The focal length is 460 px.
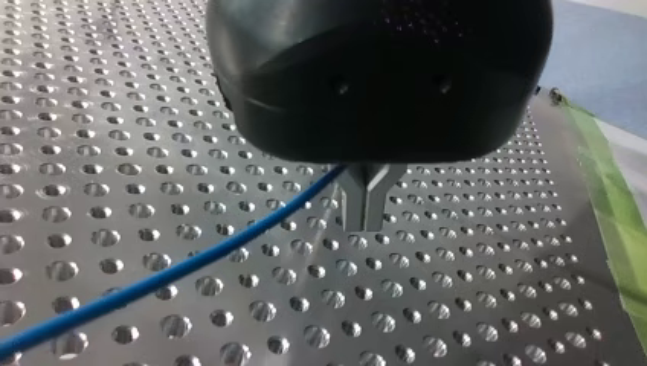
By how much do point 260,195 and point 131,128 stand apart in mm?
72

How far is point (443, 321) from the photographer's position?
0.588 ft

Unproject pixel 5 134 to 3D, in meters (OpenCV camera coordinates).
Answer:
(-0.132, -0.026, 0.190)

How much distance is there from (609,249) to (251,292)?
0.227 meters

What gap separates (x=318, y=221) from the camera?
208 millimetres

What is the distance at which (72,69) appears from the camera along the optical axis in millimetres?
258

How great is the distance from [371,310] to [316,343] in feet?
0.097

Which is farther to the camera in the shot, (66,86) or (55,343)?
(66,86)

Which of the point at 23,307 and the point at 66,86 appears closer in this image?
the point at 23,307

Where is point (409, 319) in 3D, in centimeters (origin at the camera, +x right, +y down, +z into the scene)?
(3.0, 4.6, 17.4)

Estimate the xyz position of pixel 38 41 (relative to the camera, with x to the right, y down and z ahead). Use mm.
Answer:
(-168, -91, 270)

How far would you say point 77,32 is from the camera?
0.974ft

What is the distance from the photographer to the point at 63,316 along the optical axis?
0.130 metres

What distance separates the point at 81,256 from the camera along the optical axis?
151 millimetres

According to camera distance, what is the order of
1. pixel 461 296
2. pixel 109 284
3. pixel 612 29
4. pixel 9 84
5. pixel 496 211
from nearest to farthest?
pixel 109 284 → pixel 461 296 → pixel 9 84 → pixel 496 211 → pixel 612 29

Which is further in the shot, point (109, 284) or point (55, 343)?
point (109, 284)

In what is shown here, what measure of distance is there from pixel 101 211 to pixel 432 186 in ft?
0.583

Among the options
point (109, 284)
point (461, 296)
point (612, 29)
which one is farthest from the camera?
point (612, 29)

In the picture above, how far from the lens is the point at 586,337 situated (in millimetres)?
199

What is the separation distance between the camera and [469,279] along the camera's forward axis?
207 millimetres

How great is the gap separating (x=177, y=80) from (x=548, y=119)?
0.387 metres

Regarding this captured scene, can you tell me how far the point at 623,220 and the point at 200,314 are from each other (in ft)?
0.994

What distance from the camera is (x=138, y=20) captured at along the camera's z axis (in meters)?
0.350
